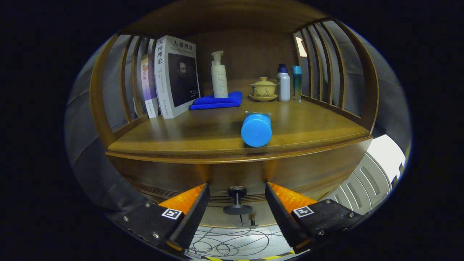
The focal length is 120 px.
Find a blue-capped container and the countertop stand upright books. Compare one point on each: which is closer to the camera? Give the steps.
Blue-capped container: pixel (256, 129), depth ≈ 11.0 cm
Countertop stand upright books: pixel (174, 81), depth ≈ 23.4 cm
Depths: 11.0 < 23.4
Closer to the camera: blue-capped container
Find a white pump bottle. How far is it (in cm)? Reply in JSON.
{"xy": [219, 75], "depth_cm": 29.6}
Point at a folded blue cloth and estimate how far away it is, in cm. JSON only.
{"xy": [217, 101], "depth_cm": 28.9}
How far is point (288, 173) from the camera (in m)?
0.126
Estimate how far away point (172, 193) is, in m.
0.144
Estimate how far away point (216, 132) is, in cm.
16.2
